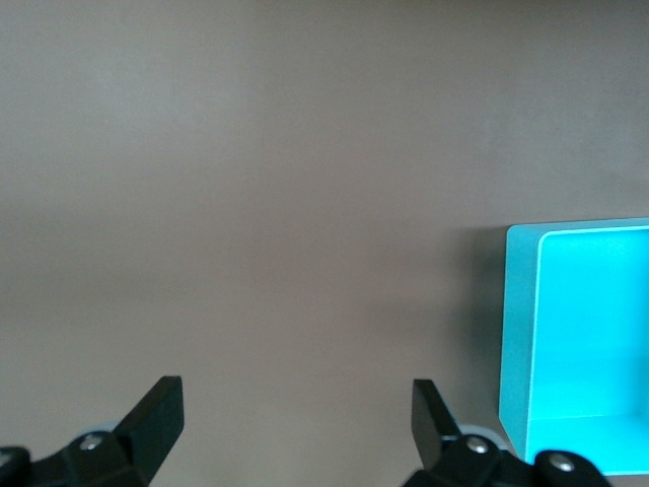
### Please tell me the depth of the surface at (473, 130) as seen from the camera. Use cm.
50.2 centimeters

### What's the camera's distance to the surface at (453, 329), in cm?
55.8 centimeters

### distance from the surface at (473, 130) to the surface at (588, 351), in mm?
364 millimeters

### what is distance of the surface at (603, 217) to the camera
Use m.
0.527 meters

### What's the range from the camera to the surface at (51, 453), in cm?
60.1 centimeters

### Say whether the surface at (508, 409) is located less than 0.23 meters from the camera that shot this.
No

